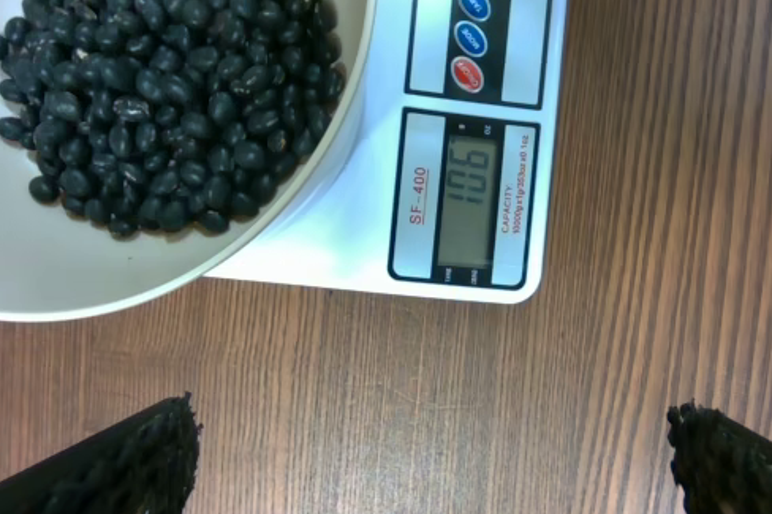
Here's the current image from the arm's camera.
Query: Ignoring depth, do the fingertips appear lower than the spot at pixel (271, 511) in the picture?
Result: no
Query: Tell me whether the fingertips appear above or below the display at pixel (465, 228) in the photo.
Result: below
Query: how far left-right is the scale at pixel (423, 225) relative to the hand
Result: 0.9 cm left
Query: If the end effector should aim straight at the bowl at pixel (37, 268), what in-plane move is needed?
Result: 12.1 cm left, 0.1 cm up
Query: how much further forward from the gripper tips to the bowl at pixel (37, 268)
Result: 6.2 cm
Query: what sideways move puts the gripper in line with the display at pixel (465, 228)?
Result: 0.7 cm right
